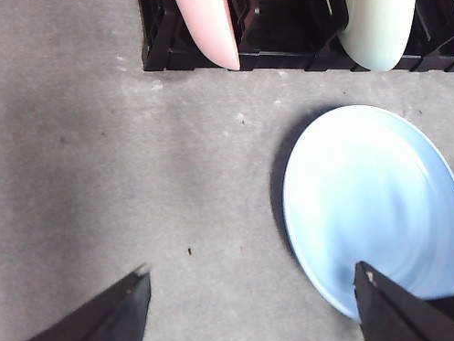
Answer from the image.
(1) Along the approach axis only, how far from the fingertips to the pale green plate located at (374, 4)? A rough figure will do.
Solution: 21 centimetres forward.
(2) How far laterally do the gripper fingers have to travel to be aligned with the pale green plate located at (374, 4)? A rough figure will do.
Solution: Probably 8 centimetres right.
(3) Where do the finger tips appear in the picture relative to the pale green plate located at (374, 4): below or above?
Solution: The finger tips appear below the pale green plate located at (374, 4) in the picture.
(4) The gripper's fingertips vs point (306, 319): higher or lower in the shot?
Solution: In the shot, the gripper's fingertips appear higher than point (306, 319).
